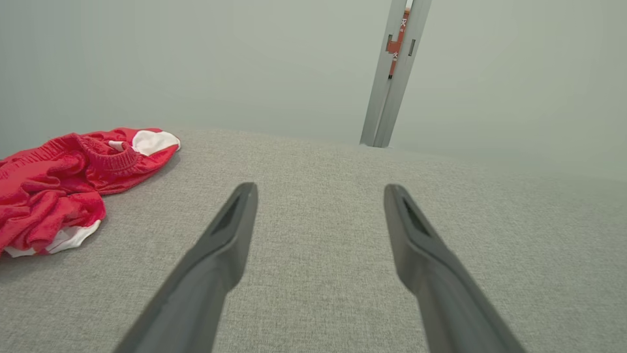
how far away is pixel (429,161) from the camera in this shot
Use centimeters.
approx. 46.1 cm
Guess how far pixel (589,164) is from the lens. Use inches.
approx. 33.4 in
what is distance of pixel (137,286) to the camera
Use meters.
approx. 0.222 m
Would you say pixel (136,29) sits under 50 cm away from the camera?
no
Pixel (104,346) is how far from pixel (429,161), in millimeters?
approx. 421 mm
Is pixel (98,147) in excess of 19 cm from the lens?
yes
